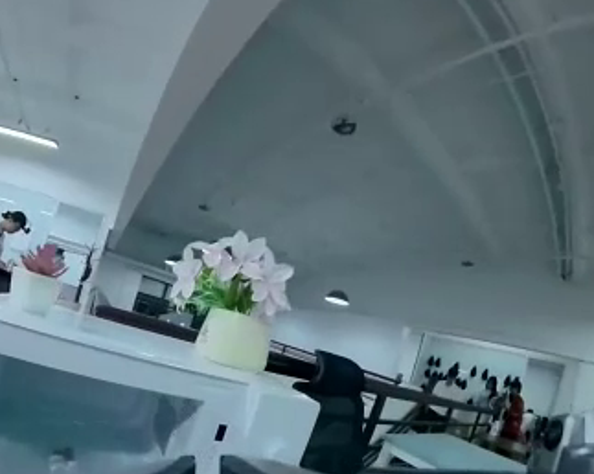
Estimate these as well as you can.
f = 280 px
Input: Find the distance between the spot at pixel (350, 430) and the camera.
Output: 101 cm
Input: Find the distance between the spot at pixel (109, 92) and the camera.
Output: 249 cm
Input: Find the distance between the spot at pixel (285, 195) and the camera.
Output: 349 cm
